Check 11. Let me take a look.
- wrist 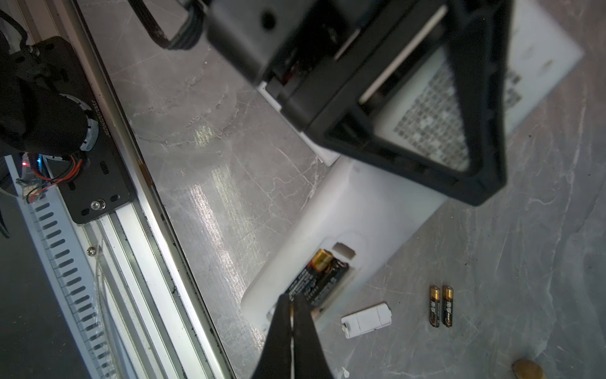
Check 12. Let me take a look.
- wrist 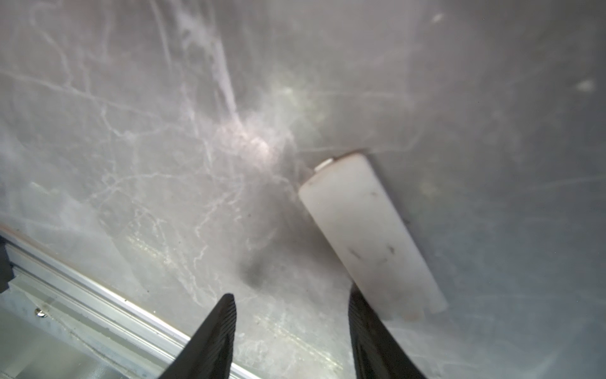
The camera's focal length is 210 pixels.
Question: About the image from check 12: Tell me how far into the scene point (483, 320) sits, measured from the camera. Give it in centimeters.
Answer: approx. 8.4 centimeters

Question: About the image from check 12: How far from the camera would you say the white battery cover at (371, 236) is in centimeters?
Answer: approx. 7.2 centimeters

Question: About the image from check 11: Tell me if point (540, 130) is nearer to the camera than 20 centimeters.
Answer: no

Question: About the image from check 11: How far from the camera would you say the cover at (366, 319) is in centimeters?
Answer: approx. 26.3 centimeters

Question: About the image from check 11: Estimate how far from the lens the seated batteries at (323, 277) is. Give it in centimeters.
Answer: approx. 10.9 centimeters

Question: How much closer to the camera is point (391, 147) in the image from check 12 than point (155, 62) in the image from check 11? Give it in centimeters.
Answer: 19.8 centimeters

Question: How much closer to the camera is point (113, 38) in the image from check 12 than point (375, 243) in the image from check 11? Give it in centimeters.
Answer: 3.3 centimeters

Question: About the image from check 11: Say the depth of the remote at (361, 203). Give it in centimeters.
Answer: approx. 9.4 centimeters

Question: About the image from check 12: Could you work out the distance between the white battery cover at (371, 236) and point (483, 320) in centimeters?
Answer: approx. 6.1 centimeters

